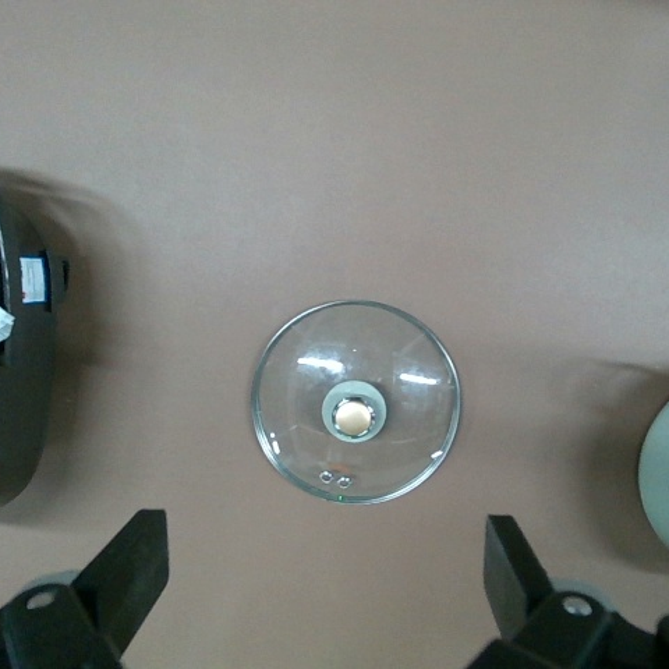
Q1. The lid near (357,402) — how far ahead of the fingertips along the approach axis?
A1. ~408 millimeters

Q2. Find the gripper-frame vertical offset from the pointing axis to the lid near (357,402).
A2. 39 millimeters down

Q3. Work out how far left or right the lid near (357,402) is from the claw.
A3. 6 millimeters to the right

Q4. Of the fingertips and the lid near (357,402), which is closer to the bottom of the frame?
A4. the fingertips

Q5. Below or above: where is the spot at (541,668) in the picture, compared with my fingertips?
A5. below

